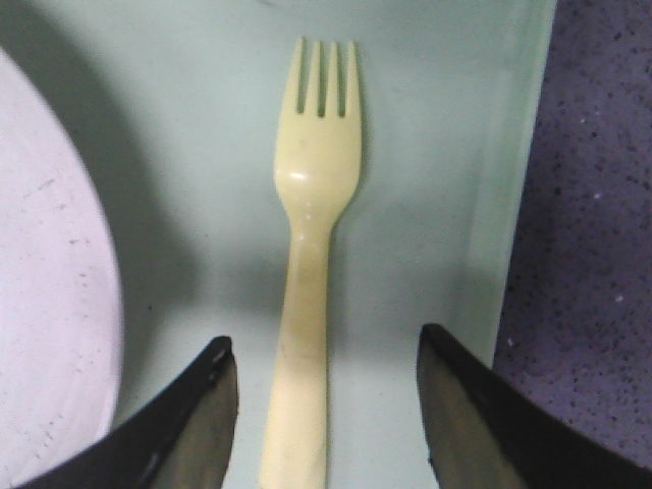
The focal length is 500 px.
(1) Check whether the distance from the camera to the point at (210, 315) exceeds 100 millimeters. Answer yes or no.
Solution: Yes.
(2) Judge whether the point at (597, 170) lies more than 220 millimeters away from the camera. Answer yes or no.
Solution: No.
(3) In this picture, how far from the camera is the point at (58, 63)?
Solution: 151 millimeters.
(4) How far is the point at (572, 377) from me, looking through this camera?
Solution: 175 millimeters.
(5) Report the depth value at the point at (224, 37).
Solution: 154 millimeters.
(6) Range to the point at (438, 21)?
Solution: 157 millimeters.
